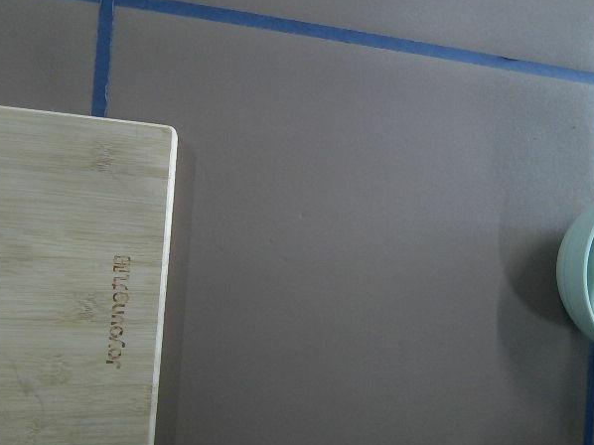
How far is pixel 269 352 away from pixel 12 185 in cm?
19.6

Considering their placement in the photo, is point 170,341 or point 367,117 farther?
point 367,117

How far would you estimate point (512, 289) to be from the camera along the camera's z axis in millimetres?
368

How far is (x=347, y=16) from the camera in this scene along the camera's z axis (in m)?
0.346

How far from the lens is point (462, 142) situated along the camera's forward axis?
1.189 feet

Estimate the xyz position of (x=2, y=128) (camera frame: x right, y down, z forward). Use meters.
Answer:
(-0.178, -0.057, 0.281)

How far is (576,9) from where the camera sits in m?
0.389

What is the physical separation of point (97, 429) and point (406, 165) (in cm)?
27.8

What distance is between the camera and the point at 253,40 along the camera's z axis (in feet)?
1.084

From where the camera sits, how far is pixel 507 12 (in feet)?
1.229

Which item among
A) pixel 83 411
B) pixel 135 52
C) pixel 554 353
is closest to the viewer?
pixel 83 411

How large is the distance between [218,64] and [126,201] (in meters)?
0.114

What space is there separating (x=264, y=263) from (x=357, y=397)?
0.397ft

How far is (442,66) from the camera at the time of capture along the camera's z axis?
36.1 cm

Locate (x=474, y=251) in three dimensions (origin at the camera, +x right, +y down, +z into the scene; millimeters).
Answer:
(140, 23, 362)

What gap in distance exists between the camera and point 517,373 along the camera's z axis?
0.366 metres

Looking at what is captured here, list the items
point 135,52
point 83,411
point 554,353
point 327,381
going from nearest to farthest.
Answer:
point 83,411, point 135,52, point 327,381, point 554,353

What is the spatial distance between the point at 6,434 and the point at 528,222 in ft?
1.302

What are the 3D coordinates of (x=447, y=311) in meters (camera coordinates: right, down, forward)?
(0.117, 0.069, 0.355)

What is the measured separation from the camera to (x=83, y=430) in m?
0.285

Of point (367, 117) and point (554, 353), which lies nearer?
point (367, 117)

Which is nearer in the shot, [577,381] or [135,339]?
[135,339]

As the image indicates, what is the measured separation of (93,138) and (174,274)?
100mm
